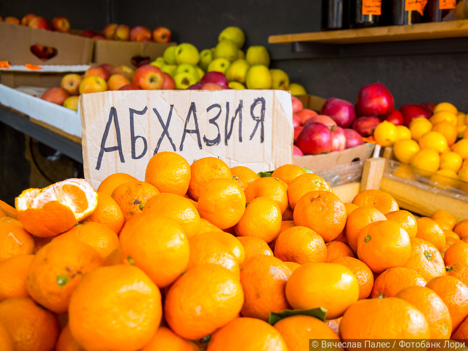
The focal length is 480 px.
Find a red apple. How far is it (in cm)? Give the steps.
Location: (374, 101)
Opposite edges: (356, 100), (394, 102)
Apparent span = √((394 − 356)² + (102 − 100)²) = 38 px
Actual span ≈ 7.3 cm
Depth = focal length × actual span / apparent span = 480 × 7.3 / 38 = 92.2 cm
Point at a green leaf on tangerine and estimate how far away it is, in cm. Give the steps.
Location: (297, 312)
Opposite edges: (269, 316), (326, 311)
Apparent span = √((326 − 269)² + (316 − 311)²) = 57 px
Actual span ≈ 4.6 cm
Depth = focal length × actual span / apparent span = 480 × 4.6 / 57 = 38.7 cm
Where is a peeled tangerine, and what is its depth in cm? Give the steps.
Location: (55, 206)
Opposite edges: (18, 218), (97, 194)
Apparent span = √((97 − 18)² + (218 − 194)²) = 83 px
Actual span ≈ 7.2 cm
Depth = focal length × actual span / apparent span = 480 × 7.2 / 83 = 41.6 cm
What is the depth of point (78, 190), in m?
0.427
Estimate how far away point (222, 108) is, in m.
0.669
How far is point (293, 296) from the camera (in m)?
0.388
